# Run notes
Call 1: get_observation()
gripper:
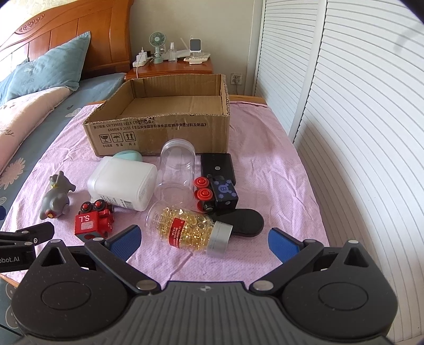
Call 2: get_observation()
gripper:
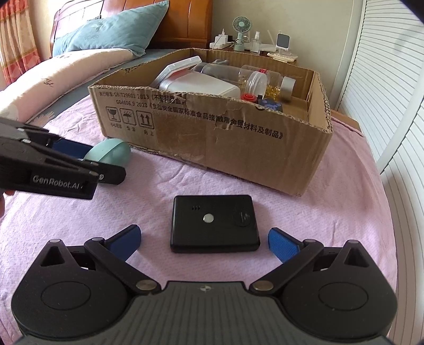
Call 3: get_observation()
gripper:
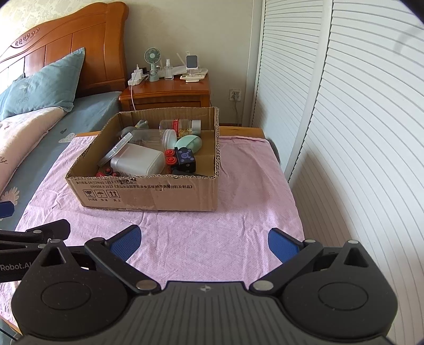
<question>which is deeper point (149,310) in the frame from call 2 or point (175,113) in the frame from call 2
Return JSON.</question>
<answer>{"answer": "point (175,113) in the frame from call 2"}</answer>
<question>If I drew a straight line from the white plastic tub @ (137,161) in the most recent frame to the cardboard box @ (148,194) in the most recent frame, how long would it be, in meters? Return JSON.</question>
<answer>{"answer_m": 0.075}</answer>
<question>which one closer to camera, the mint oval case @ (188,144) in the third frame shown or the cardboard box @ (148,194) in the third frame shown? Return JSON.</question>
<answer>{"answer": "cardboard box"}</answer>
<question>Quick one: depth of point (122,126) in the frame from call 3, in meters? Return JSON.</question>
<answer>{"answer_m": 0.463}</answer>
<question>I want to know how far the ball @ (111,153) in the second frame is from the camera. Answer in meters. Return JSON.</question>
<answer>{"answer_m": 0.184}</answer>
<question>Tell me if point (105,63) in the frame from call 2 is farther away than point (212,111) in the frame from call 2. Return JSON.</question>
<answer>{"answer": true}</answer>
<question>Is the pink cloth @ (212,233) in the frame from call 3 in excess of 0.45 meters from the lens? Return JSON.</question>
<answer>{"answer": false}</answer>
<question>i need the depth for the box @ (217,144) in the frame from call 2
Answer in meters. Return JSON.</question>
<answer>{"answer_m": 0.167}</answer>
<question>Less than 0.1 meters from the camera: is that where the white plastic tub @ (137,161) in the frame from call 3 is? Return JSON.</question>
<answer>{"answer": false}</answer>
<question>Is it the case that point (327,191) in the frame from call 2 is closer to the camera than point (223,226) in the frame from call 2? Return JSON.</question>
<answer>{"answer": false}</answer>
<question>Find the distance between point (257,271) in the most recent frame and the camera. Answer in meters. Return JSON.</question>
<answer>{"answer_m": 0.245}</answer>
